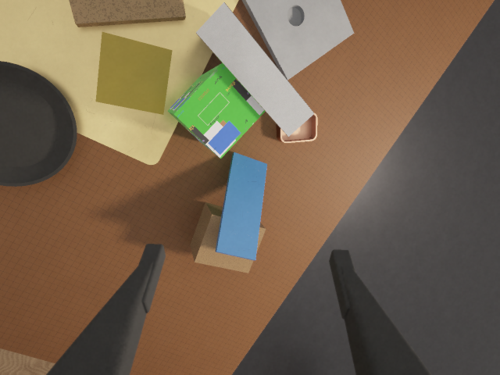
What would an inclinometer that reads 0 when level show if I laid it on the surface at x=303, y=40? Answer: about 0°
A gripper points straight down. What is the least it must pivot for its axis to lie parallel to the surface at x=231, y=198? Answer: about 56°
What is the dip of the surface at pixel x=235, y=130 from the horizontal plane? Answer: about 0°
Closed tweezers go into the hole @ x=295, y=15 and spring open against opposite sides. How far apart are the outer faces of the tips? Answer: about 3 cm
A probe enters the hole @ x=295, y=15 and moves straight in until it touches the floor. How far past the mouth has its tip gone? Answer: about 1 cm
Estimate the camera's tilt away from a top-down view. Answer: about 23°
